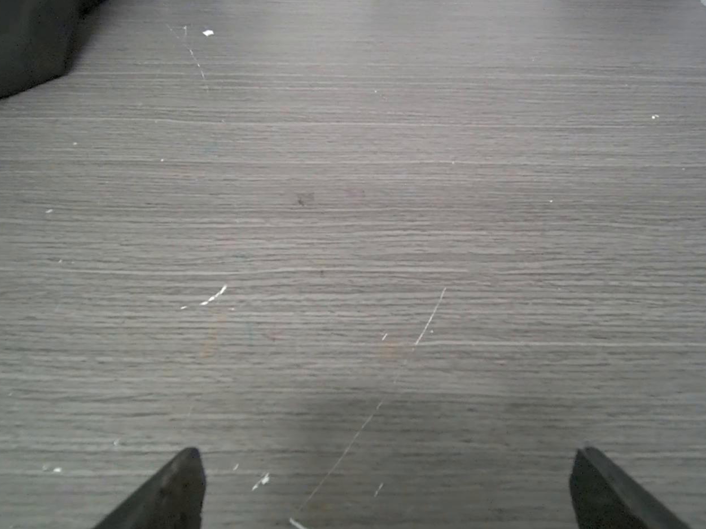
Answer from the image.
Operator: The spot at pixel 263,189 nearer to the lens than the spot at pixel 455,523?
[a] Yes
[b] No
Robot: [b] No
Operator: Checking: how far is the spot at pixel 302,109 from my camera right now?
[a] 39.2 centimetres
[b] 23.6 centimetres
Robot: [b] 23.6 centimetres
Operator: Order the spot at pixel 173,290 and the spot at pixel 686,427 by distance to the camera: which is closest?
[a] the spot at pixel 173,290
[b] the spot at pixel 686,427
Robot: [b] the spot at pixel 686,427
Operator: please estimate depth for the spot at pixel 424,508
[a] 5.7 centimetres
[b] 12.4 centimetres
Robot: [b] 12.4 centimetres
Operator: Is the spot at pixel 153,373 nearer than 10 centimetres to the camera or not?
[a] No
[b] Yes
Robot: [a] No
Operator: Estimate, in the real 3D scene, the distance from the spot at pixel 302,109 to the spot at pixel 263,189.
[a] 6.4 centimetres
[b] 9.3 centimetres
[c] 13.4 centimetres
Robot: [a] 6.4 centimetres
